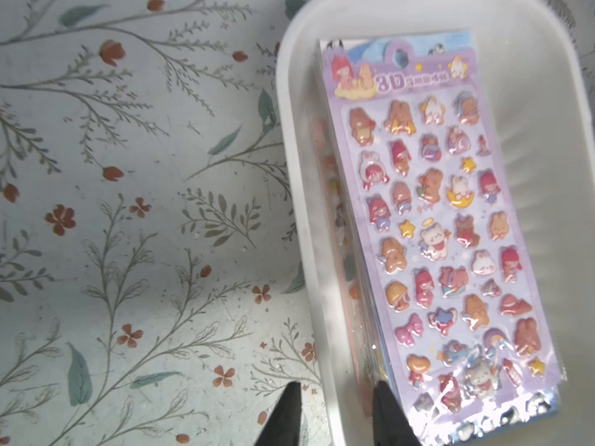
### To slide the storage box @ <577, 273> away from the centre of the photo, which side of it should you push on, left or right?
left

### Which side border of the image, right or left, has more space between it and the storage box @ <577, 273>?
left

